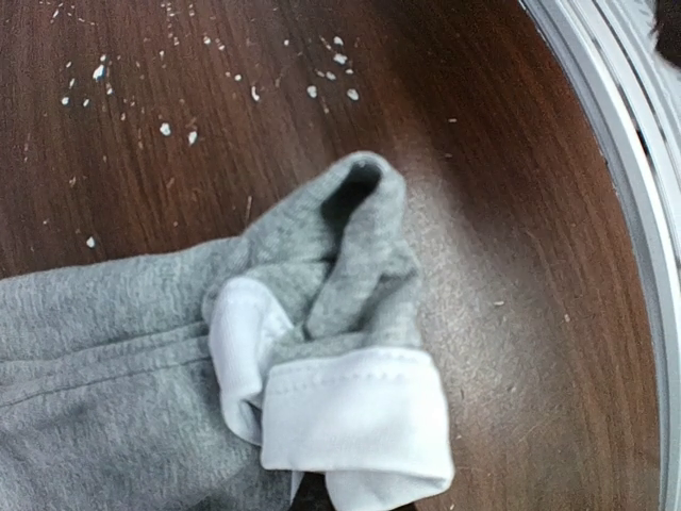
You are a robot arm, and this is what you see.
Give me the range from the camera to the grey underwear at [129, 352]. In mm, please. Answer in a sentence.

I'd say 76 mm.

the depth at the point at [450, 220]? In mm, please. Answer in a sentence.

It's about 112 mm away.

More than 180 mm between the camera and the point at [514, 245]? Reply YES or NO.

NO

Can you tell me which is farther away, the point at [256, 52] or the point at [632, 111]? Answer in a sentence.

My answer is the point at [632, 111].

